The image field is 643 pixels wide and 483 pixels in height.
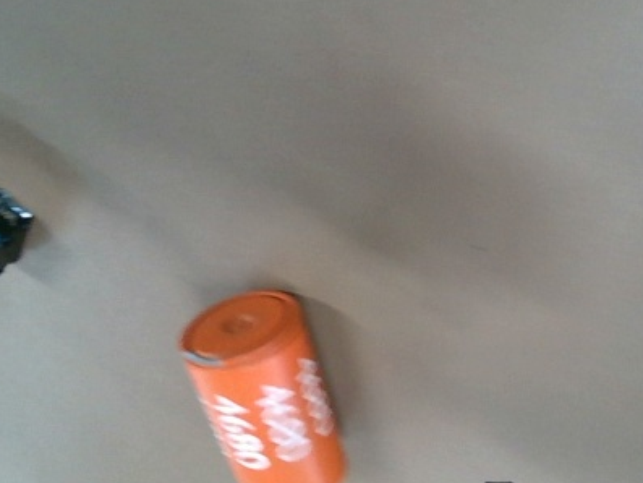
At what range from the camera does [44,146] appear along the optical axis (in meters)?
0.252

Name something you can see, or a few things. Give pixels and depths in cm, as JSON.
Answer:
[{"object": "orange cylinder", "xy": [269, 401], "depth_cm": 22.3}]

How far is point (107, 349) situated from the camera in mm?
303

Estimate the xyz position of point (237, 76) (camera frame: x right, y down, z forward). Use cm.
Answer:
(-2.7, -5.3, 20.5)

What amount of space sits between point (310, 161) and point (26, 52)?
0.372 feet

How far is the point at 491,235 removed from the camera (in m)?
0.200

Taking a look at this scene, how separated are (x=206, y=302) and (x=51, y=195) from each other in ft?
0.258

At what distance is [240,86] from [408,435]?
0.507ft

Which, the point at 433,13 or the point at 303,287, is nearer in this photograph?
the point at 433,13

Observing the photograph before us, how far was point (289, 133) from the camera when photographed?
209 millimetres

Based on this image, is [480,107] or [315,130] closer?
[480,107]

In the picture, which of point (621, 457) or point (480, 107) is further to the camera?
point (621, 457)

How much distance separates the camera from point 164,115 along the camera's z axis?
0.224m

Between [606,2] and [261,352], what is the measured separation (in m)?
0.148

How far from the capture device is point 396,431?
26.1cm

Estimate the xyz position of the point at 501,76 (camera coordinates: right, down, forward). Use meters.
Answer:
(0.050, -0.046, 0.175)

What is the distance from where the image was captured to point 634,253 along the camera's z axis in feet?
0.607

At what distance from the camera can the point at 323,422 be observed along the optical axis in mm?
240
